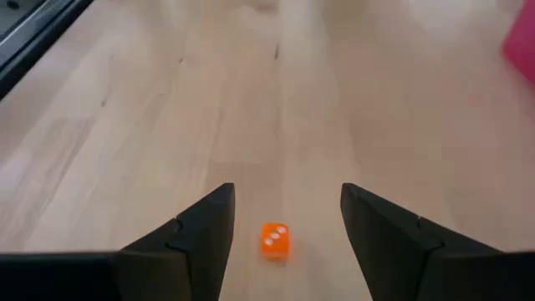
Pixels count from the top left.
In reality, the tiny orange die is 0.6 in wide.
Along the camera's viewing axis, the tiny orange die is 5.5 in out.
